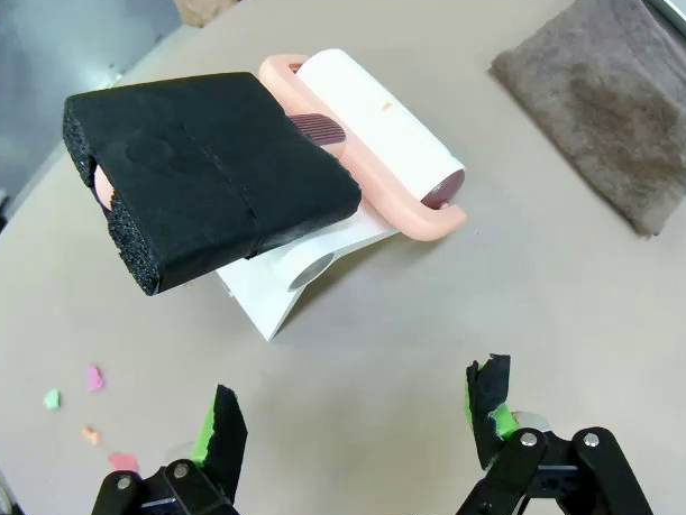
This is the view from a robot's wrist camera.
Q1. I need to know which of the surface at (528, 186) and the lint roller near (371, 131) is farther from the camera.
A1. The surface at (528, 186) is further.

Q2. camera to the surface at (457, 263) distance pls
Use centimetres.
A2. That's 23.6 centimetres.

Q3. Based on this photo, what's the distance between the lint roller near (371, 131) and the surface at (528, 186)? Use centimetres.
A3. Just about 11.6 centimetres.

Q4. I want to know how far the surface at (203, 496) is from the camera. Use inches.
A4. 3.2 inches, roughly.

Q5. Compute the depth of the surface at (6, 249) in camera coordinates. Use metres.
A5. I'd say 0.286 metres.

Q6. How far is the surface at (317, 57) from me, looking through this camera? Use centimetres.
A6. Estimated at 20.0 centimetres.

